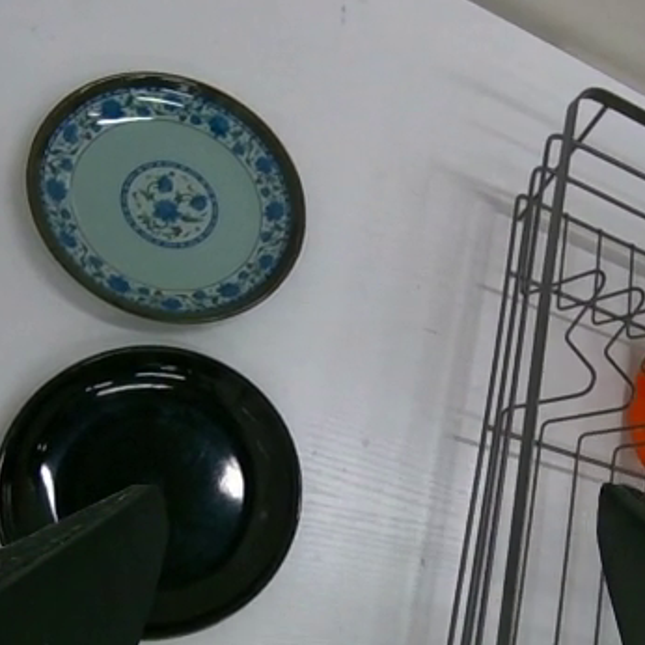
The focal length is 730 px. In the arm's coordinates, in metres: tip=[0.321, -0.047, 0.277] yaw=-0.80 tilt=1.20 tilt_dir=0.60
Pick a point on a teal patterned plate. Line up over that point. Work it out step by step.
Teal patterned plate: at (166, 196)
Going straight down, the gripper lands at: (187, 575)
Gap right in the picture ≈ -0.029 m
Gap up in the picture ≈ 0.210 m
Picture right, in the arm's axes = (cos(yaw), sin(yaw)) = (cos(-0.80), sin(-0.80)) = (0.697, -0.717)
Picture up, in the arm's axes = (-sin(yaw), cos(yaw)) = (0.717, 0.697)
Move = gap right · picture right + gap up · picture up = -0.029 · (0.697, -0.717) + 0.210 · (0.717, 0.697) = (0.130, 0.167) m
New position = tip + move = (0.321, -0.047) + (0.130, 0.167) = (0.451, 0.120) m
Distance to move = √(0.130² + 0.167²) = 0.212 m
Lined up before the move (within 0.02 m)? 0.212 ≥ 0.02, so no
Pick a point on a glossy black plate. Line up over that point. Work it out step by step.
Glossy black plate: at (172, 433)
Going straight down, the gripper lands at: (187, 575)
Gap right in the picture ≈ -0.014 m
Gap up in the picture ≈ 0.073 m
Picture right, in the arm's axes = (cos(yaw), sin(yaw)) = (cos(-0.80), sin(-0.80)) = (0.697, -0.717)
Picture up, in the arm's axes = (-sin(yaw), cos(yaw)) = (0.717, 0.697)
Move = gap right · picture right + gap up · picture up = -0.014 · (0.697, -0.717) + 0.073 · (0.717, 0.697) = (0.043, 0.061) m
New position = tip + move = (0.321, -0.047) + (0.043, 0.061) = (0.364, 0.014) m
Distance to move = √(0.043² + 0.061²) = 0.075 m
Lined up before the move (within 0.02 m)? 0.075 ≥ 0.02, so no
